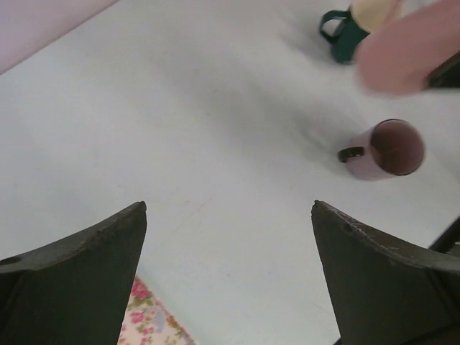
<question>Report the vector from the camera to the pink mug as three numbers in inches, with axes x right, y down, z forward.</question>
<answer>10.9, -1.6, 19.3</answer>
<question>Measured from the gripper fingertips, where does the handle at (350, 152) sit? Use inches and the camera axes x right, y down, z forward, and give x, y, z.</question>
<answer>7.1, -2.0, 10.9</answer>
